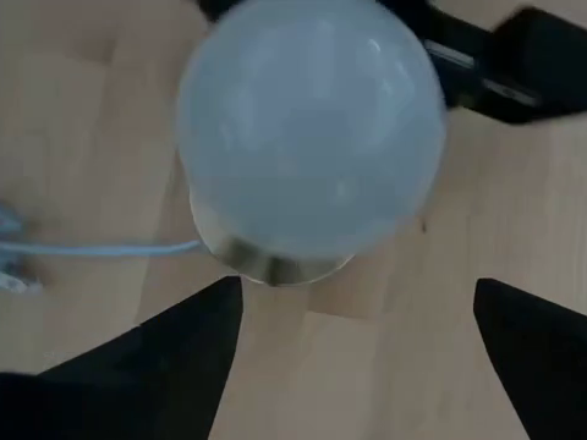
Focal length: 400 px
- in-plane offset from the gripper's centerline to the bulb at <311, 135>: left 13 millimetres; up 43 millimetres
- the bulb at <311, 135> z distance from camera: 84 millimetres
